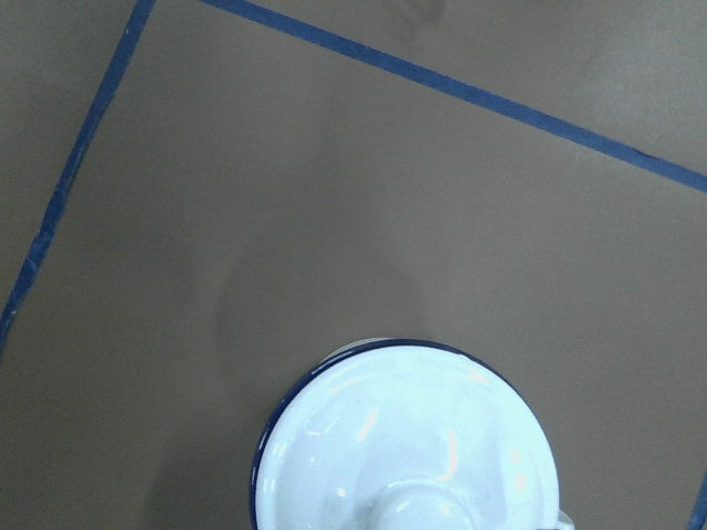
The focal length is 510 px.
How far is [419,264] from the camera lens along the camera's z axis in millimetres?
293

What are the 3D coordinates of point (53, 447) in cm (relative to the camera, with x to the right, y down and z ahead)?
(-16.4, 9.9, 28.0)

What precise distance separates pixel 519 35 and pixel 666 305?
0.588 ft

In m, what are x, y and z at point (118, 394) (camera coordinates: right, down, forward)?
(-0.130, 0.071, 0.283)

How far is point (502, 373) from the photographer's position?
0.953ft

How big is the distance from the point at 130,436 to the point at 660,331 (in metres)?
0.304

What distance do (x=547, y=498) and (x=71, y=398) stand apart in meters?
0.246

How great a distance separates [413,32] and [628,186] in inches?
6.07

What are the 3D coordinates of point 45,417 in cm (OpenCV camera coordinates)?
(-16.9, 8.3, 28.1)

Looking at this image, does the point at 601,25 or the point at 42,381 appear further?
the point at 601,25

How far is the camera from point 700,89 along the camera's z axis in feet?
0.996

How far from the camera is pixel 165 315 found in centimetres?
28.7

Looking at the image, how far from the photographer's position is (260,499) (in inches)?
7.31

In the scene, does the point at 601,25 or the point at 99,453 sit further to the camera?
the point at 601,25

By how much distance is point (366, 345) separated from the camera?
0.644 ft

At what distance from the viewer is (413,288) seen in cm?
29.2

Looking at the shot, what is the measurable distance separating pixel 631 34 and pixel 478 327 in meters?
0.198

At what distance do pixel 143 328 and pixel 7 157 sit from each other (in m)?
0.124

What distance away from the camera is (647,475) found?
29.0cm

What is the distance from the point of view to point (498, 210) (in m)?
0.296
